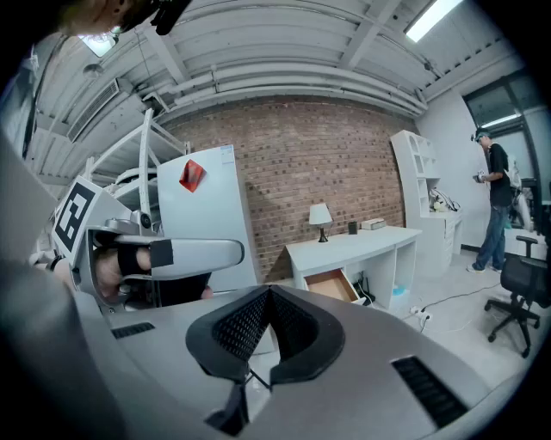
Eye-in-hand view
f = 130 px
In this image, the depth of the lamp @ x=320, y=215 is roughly 1.1 m.
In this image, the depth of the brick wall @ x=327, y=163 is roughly 1.3 m.
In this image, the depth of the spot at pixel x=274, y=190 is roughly 1.3 m.
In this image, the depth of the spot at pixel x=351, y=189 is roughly 1.4 m.
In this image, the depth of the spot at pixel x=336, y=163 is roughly 1.3 m.
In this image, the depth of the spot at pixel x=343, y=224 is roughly 1.4 m.
